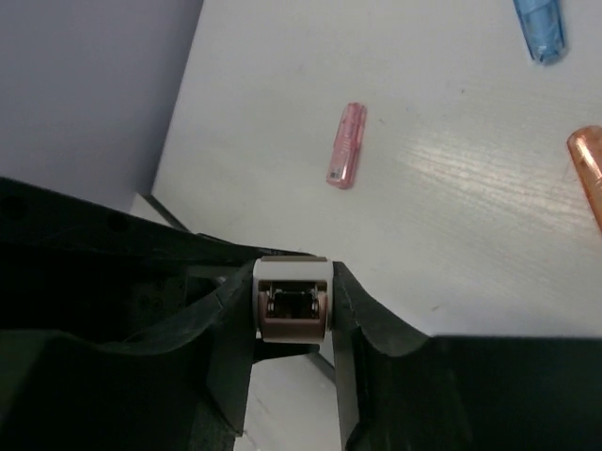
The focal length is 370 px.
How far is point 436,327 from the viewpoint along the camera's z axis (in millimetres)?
298

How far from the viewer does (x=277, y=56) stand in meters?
0.463

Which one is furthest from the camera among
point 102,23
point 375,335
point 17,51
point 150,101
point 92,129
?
point 150,101

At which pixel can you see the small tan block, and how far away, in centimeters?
(293, 300), 12.5 centimeters

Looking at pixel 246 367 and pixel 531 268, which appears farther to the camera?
pixel 531 268

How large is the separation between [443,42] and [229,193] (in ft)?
1.051

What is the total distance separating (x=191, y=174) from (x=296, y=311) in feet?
1.662

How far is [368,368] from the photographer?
0.061 m

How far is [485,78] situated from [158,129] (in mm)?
594

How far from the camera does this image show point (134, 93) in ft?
2.119

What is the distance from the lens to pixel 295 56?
44.0 cm

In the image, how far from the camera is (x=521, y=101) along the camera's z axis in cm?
26.8

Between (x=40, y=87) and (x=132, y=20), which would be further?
(x=132, y=20)

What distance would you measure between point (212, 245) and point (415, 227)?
0.214 meters

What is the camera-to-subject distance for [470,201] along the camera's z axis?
287 millimetres

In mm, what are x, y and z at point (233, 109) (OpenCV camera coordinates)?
(-106, -160, 519)

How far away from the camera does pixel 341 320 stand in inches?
4.14

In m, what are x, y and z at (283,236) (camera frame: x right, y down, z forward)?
(-0.030, 0.016, 0.429)
